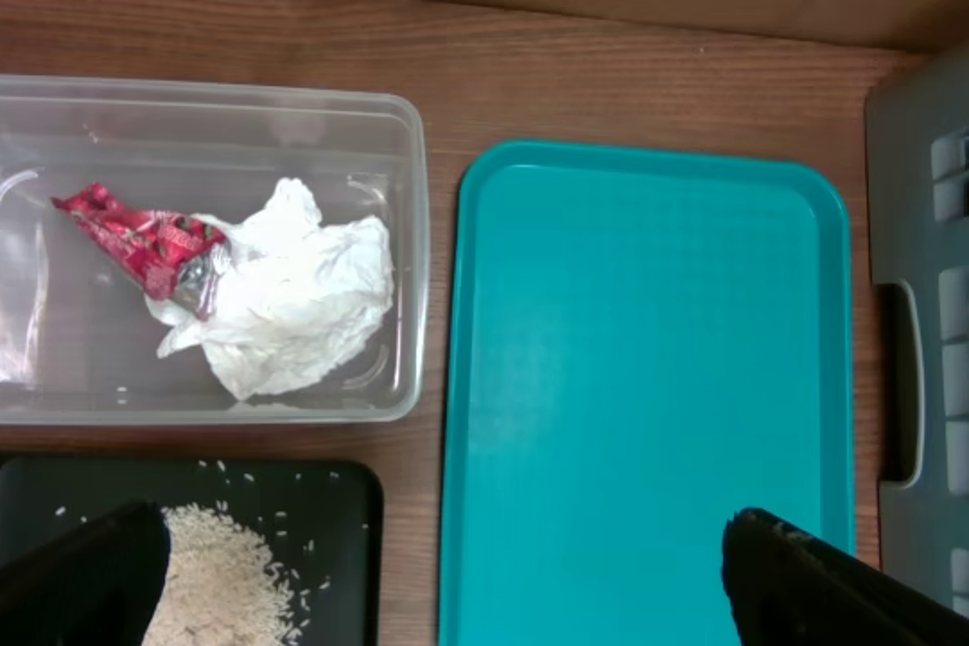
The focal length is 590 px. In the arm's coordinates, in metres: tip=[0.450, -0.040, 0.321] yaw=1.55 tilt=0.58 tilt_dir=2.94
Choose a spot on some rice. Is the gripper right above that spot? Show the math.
Rice: at (225, 602)
Spot straight below the gripper: (393, 423)
Gap right in the image ≈ -0.110 m
Gap up in the image ≈ -0.119 m
Image right, in the arm's axes = (cos(yaw), sin(yaw)) = (cos(1.55), sin(1.55)) = (0.021, 1.000)
Image up, in the arm's axes = (-sin(yaw), cos(yaw)) = (-1.000, 0.021)
Move = gap right × image right + gap up × image up = -0.110 × (0.021, 1.000) + (-0.119) × (-1.000, 0.021) = (0.117, -0.112) m
Target = tip + move = (0.450, -0.040) + (0.117, -0.112) = (0.567, -0.152) m
Length of the move = √(0.117² + (-0.112)²) = 0.162 m
Lined up (within 0.02 m)? 0.162 ≥ 0.02, so no
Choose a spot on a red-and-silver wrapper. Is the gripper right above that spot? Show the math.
Red-and-silver wrapper: at (157, 243)
Spot straight below the gripper: (393, 423)
Gap right in the image ≈ -0.150 m
Gap up in the image ≈ 0.112 m
Image right, in the arm's axes = (cos(yaw), sin(yaw)) = (cos(1.55), sin(1.55)) = (0.021, 1.000)
Image up, in the arm's axes = (-sin(yaw), cos(yaw)) = (-1.000, 0.021)
Move = gap right × image right + gap up × image up = -0.150 × (0.021, 1.000) + 0.112 × (-1.000, 0.021) = (-0.115, -0.148) m
Target = tip + move = (0.450, -0.040) + (-0.115, -0.148) = (0.335, -0.188) m
Length of the move = √((-0.115)² + (-0.148)²) = 0.187 m
Lined up (within 0.02 m)? 0.187 ≥ 0.02, so no
